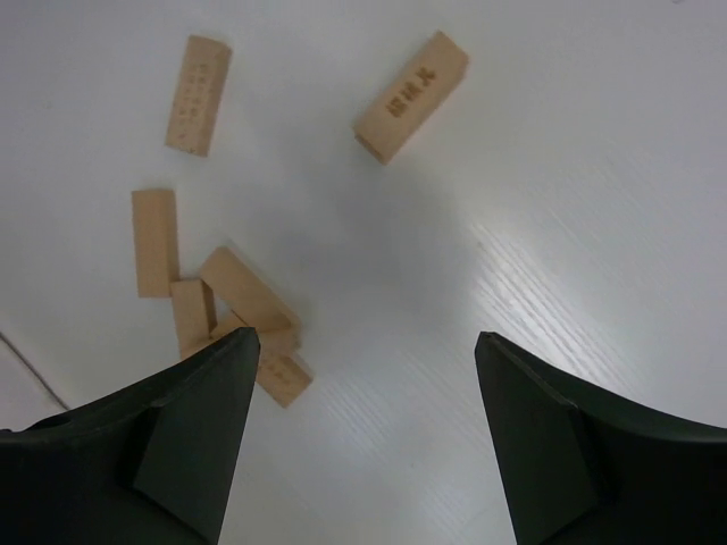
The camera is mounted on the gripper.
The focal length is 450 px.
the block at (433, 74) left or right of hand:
right
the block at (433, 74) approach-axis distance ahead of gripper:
17.6 centimeters
